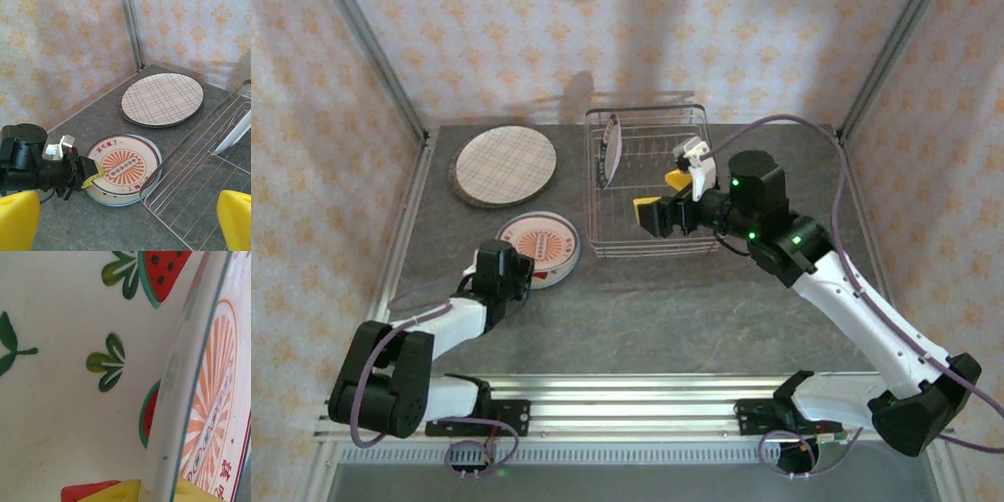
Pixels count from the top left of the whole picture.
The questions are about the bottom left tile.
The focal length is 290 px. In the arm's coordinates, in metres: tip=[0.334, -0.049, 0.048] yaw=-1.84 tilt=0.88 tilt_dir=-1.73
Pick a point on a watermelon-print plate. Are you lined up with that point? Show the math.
Watermelon-print plate: at (29, 395)
Where the gripper would land, going straight down: (81, 452)
Error right in the image ~ -0.017 m
Error up in the image ~ 0.031 m
Image right, in the arm's axes = (cos(yaw), sin(yaw)) = (cos(-1.84), sin(-1.84)) = (-0.266, -0.964)
Image up, in the arm's axes = (-sin(yaw), cos(yaw)) = (0.964, -0.266)
Move = error right * image right + error up * image up = -0.017 * (-0.266, -0.964) + 0.031 * (0.964, -0.266) = (0.034, 0.008) m
Goal = tip + move = (0.334, -0.049) + (0.034, 0.008) = (0.368, -0.041) m
Length of the move = sqrt(0.034**2 + 0.008**2) = 0.035 m
Lined up (within 0.02 m)? 0.035 >= 0.02, so no
